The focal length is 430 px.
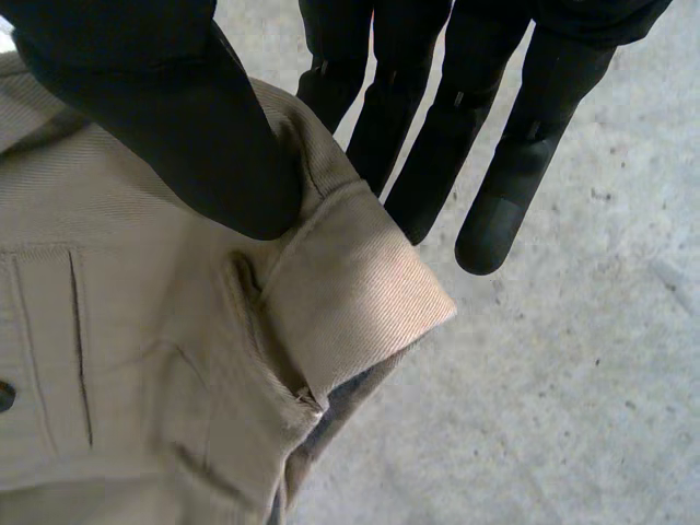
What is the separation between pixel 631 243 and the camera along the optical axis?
1.672 ft

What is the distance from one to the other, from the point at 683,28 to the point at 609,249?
0.29 m

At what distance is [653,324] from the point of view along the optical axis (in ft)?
1.61

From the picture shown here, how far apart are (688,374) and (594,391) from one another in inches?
3.92

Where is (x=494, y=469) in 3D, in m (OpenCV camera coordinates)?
(0.177, 0.251, 0.509)

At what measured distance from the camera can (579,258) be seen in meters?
0.52

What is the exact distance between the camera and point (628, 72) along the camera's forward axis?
537 millimetres

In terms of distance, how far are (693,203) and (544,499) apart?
1.266 ft

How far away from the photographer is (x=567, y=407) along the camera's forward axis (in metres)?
0.50

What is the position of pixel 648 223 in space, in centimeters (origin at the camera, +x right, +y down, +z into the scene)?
(35.9, -4.2, 50.8)

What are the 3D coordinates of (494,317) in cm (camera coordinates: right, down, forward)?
(18.3, 7.2, 53.0)

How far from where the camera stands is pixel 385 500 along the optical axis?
0.53 metres

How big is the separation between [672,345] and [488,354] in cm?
20.2

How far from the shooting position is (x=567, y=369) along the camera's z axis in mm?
506

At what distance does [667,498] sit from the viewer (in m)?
0.47

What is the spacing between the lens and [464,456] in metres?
0.52

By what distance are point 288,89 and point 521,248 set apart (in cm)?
39.9

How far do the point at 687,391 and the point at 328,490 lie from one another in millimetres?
438
